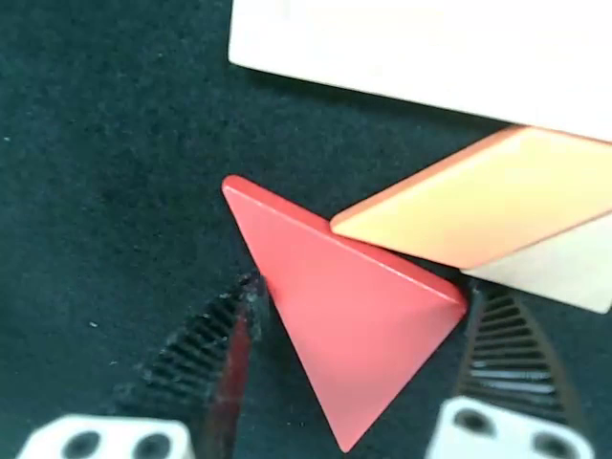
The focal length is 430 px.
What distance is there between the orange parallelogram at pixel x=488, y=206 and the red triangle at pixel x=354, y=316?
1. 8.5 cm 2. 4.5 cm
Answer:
2
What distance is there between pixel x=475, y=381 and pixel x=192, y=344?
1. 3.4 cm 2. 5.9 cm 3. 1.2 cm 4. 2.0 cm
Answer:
2
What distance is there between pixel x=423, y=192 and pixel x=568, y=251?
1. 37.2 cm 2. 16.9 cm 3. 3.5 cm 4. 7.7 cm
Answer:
3
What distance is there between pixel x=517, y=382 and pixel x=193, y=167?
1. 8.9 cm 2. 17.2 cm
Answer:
1
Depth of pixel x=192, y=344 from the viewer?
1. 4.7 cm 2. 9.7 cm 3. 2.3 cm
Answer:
2
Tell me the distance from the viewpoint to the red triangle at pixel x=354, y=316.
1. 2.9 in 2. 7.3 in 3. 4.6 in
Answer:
3
